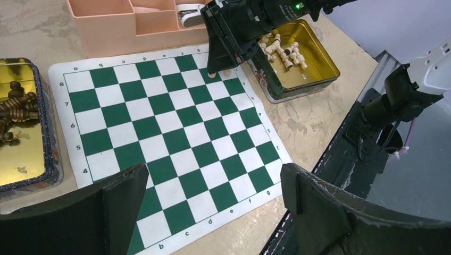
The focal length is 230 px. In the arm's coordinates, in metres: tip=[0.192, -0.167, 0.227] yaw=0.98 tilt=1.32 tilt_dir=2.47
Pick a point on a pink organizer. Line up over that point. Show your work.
Pink organizer: at (119, 31)
Going straight down, the gripper lands at: (179, 211)
Error right in the picture ≈ -0.127 m
Error up in the picture ≈ 0.259 m
Picture right, in the arm's axes = (cos(yaw), sin(yaw)) = (cos(0.98), sin(0.98)) = (0.557, 0.830)
Picture up, in the arm's axes = (-sin(yaw), cos(yaw)) = (-0.830, 0.557)
Move = error right · picture right + error up · picture up = -0.127 · (0.557, 0.830) + 0.259 · (-0.830, 0.557) = (-0.286, 0.039) m
New position = tip + move = (0.192, -0.167) + (-0.286, 0.039) = (-0.094, -0.128) m
Length of the move = √((-0.286)² + 0.039²) = 0.289 m
Lined up before moving (within 0.02 m)? 0.289 ≥ 0.02, so no
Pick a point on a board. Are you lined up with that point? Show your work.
Board: at (160, 116)
Going straight down, the gripper lands at: (179, 211)
Error right in the picture ≈ -0.046 m
Error up in the picture ≈ 0.148 m
Picture right, in the arm's axes = (cos(yaw), sin(yaw)) = (cos(0.98), sin(0.98)) = (0.557, 0.830)
Picture up, in the arm's axes = (-sin(yaw), cos(yaw)) = (-0.830, 0.557)
Move = error right · picture right + error up · picture up = -0.046 · (0.557, 0.830) + 0.148 · (-0.830, 0.557) = (-0.148, 0.044) m
New position = tip + move = (0.192, -0.167) + (-0.148, 0.044) = (0.044, -0.123) m
Length of the move = √((-0.148)² + 0.044²) = 0.154 m
Lined up (within 0.02 m)? 0.154 ≥ 0.02, so no
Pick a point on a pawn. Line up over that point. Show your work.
Pawn: at (16, 93)
Going straight down, the gripper lands at: (179, 211)
Error right in the picture ≈ -0.242 m
Error up in the picture ≈ 0.144 m
Picture right, in the arm's axes = (cos(yaw), sin(yaw)) = (cos(0.98), sin(0.98)) = (0.557, 0.830)
Picture up, in the arm's axes = (-sin(yaw), cos(yaw)) = (-0.830, 0.557)
Move = error right · picture right + error up · picture up = -0.242 · (0.557, 0.830) + 0.144 · (-0.830, 0.557) = (-0.254, -0.121) m
New position = tip + move = (0.192, -0.167) + (-0.254, -0.121) = (-0.062, -0.288) m
Length of the move = √((-0.254)² + (-0.121)²) = 0.281 m
Lined up before moving (within 0.02 m)? 0.281 ≥ 0.02, so no
